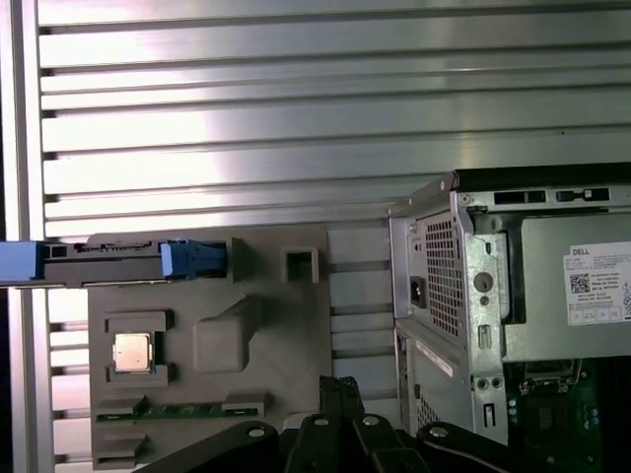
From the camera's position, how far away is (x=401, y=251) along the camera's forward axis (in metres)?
0.351

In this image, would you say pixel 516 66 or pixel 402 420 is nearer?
pixel 402 420

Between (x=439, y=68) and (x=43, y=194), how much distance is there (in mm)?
390

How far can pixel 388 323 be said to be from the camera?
36.1cm

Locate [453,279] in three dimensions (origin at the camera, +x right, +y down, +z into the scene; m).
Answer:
(0.079, 0.022, 0.223)

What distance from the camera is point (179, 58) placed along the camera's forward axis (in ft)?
1.197

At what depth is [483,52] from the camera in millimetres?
371

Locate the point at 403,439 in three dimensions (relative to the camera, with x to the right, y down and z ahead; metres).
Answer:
(0.025, 0.056, 0.109)

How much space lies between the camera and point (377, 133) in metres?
0.366

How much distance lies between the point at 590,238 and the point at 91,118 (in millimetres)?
406

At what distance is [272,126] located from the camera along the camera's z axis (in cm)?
36.5

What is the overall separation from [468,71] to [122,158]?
0.337 m

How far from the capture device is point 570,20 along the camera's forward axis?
0.373 meters

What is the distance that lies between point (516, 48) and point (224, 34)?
0.280 m

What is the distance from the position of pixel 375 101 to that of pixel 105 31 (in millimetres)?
264

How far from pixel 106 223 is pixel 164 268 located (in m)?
0.203

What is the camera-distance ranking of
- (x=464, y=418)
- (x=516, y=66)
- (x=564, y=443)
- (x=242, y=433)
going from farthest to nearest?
(x=516, y=66) > (x=564, y=443) > (x=464, y=418) > (x=242, y=433)

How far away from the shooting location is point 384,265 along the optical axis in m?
0.363

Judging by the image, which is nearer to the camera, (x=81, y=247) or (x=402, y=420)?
(x=81, y=247)

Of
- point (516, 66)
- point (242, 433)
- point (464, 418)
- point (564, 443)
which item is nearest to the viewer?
point (242, 433)

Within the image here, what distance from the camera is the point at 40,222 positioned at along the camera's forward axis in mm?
357

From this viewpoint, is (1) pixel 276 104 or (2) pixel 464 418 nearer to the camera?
(2) pixel 464 418

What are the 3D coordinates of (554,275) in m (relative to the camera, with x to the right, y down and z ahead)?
(0.127, 0.018, 0.205)
